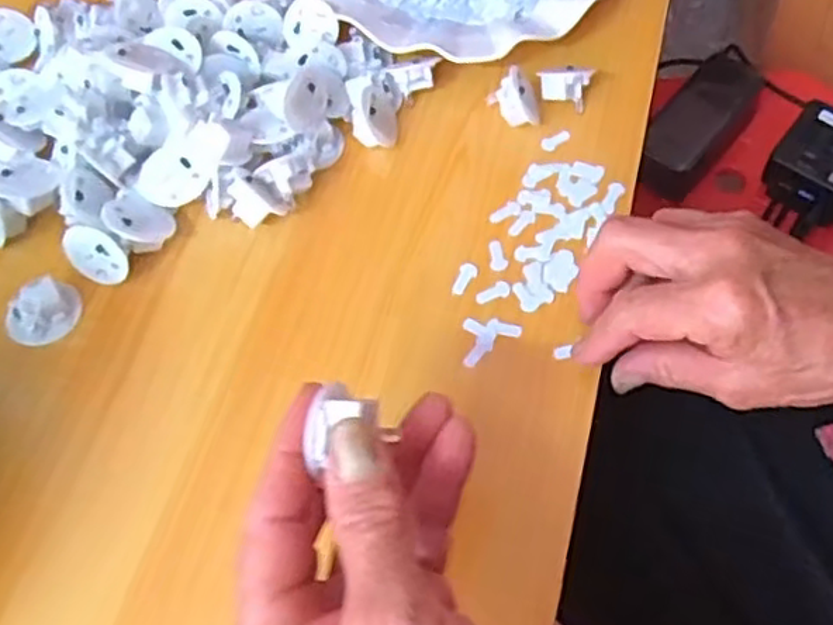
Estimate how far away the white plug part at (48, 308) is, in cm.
38.6
